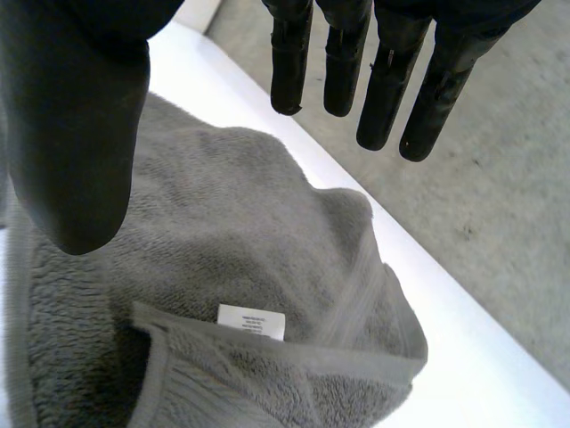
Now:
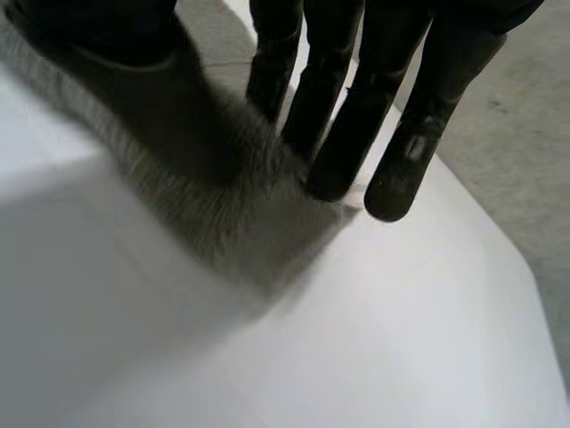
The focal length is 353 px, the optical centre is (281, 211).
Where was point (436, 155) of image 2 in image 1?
[536, 361]
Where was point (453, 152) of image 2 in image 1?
[555, 360]
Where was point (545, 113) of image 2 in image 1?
out of view
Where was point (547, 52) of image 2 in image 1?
out of view
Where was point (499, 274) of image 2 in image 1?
out of view
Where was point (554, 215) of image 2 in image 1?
out of view
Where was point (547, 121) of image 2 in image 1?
out of view
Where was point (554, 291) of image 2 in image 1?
out of view
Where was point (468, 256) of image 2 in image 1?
out of view
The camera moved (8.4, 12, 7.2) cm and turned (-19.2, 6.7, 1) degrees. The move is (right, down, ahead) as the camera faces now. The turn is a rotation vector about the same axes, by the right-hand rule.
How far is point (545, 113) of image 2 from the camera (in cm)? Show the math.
Match in image 1: out of view, so can't triangulate
Depth by eye ≈ 48.9 cm
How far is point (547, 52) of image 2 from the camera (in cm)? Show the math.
Match in image 1: out of view, so can't triangulate
Depth by eye ≈ 46.5 cm
